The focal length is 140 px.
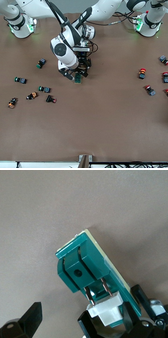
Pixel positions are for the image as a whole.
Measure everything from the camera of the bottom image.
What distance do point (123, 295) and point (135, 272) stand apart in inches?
1.49

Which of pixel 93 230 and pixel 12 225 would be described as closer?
pixel 93 230

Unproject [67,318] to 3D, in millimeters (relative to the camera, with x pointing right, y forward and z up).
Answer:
(-27, 217, -104)

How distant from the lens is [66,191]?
156 millimetres

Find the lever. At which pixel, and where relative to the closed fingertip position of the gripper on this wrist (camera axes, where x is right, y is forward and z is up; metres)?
[105, 311], offset (0.026, -0.020, -0.001)

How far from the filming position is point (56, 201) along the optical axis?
0.162m

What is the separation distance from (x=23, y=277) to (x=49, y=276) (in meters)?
0.042

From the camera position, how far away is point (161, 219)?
0.468ft

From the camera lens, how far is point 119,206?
0.148 meters

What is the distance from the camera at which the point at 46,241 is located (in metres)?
0.182

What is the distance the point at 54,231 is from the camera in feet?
0.573

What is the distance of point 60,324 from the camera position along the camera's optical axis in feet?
0.736

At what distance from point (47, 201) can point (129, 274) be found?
0.135 m

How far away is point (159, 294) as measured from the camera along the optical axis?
170 millimetres

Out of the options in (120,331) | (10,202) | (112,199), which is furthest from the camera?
(120,331)

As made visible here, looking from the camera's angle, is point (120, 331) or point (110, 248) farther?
point (120, 331)

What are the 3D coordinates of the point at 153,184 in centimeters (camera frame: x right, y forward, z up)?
(7.1, 13.4, 7.2)

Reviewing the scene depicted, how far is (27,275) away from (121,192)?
17.1cm
